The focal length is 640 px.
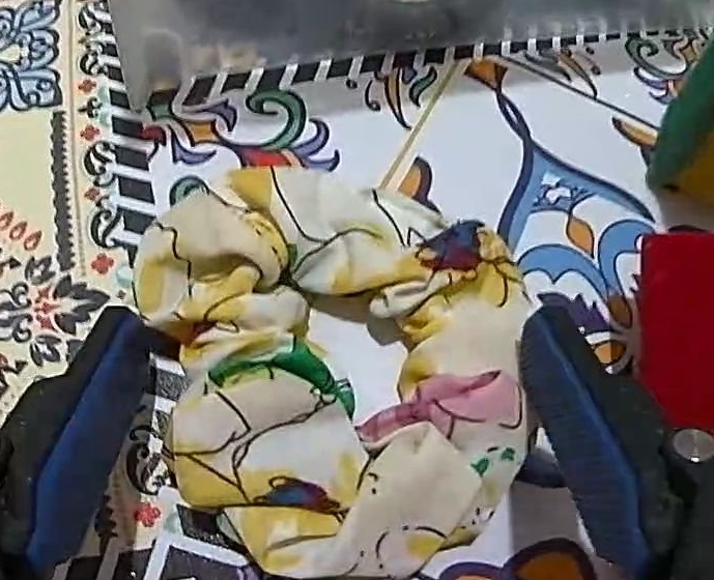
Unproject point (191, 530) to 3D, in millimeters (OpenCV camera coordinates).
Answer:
(-31, 49, 117)

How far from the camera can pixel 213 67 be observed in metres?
0.162

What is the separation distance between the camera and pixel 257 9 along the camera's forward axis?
0.146 meters

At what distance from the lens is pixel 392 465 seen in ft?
0.359

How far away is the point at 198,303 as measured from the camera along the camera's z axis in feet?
0.393

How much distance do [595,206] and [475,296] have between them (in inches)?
2.14

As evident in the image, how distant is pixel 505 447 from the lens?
0.121 meters

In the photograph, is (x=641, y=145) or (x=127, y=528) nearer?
(x=127, y=528)

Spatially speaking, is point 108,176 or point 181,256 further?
point 108,176

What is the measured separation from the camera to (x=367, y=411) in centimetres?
13.3

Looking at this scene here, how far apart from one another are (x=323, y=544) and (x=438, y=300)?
5.6cm

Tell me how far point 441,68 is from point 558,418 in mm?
118

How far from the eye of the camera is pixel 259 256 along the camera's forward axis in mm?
125

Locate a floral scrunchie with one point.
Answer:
(336, 373)

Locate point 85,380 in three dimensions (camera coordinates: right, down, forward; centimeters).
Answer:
(-4.1, 1.5, 9.2)

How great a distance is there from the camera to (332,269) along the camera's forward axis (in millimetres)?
133

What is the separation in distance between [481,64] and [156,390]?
0.435 ft
